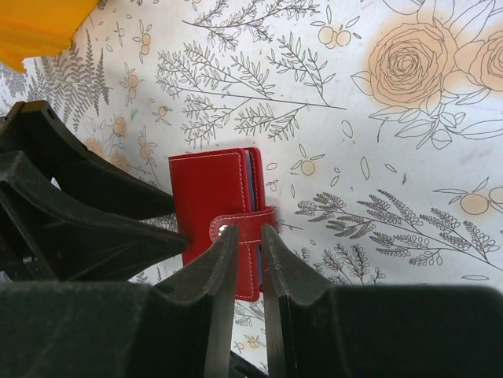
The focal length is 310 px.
Before grasping the card holder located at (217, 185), does the gripper need to go left? Reply YES or NO. Answer: YES.
how far do I still have to push forward to be even with the yellow bin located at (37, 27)
Measure in cm. Answer: Around 19.4 centimeters.
From the camera, how far is the card holder in cm? Answer: Around 21.2 centimeters.
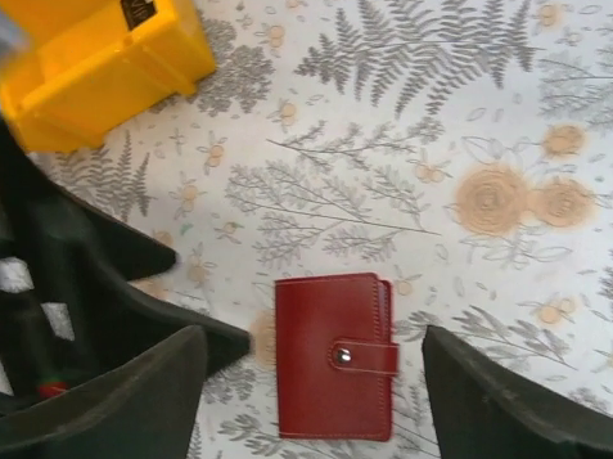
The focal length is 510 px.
Before grasping the yellow bin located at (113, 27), does the gripper need to go left? Reply YES or NO. Answer: YES.
how far do I still have to push forward to be even with the card holder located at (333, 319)
Measure in cm. Answer: Around 10.5 centimeters.
From the camera, how far is the yellow bin in cm? Answer: Around 39.7 centimeters.
